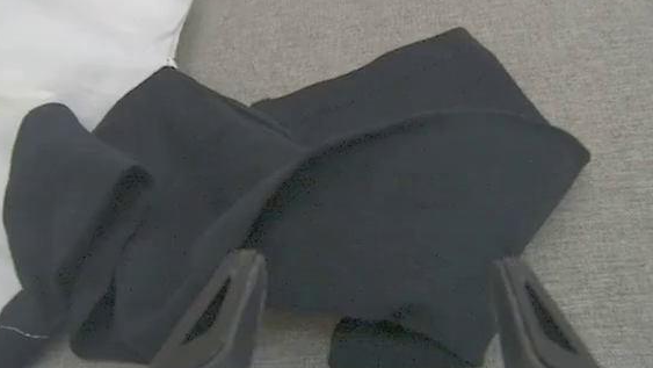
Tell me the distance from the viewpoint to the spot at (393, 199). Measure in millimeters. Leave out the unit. 165
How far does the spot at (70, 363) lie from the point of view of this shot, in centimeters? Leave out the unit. 19.2
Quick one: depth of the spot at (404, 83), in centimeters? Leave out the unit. 23.4
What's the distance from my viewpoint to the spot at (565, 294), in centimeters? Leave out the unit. 16.6
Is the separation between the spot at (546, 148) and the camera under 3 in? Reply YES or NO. NO.
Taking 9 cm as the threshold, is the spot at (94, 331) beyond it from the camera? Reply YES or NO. YES.
